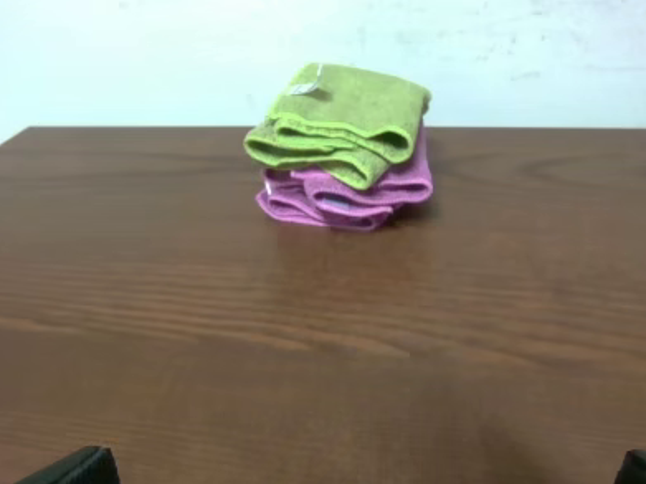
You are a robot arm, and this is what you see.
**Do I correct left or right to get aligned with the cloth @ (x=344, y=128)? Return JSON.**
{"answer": "left"}

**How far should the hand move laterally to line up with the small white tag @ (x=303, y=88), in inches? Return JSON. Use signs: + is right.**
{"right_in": -1.9}

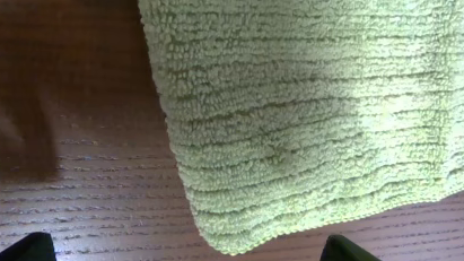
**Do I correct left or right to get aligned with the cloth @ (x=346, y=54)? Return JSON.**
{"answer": "right"}

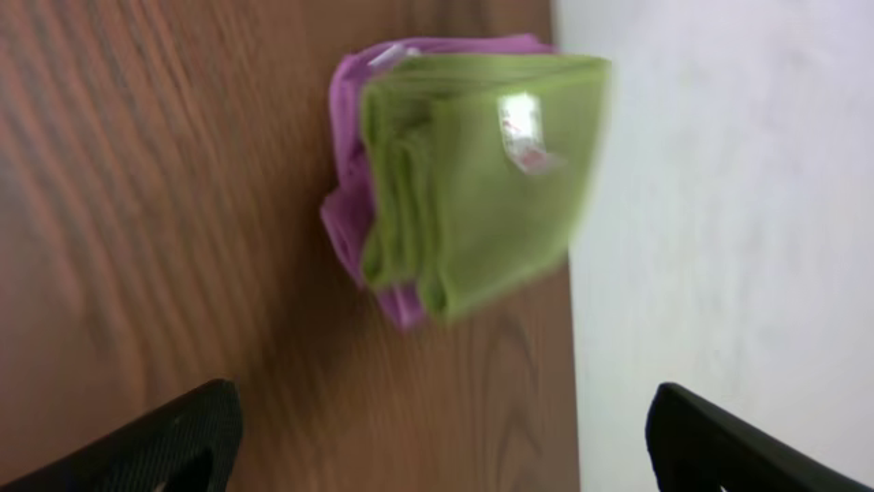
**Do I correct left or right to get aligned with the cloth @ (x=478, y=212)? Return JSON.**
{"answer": "right"}

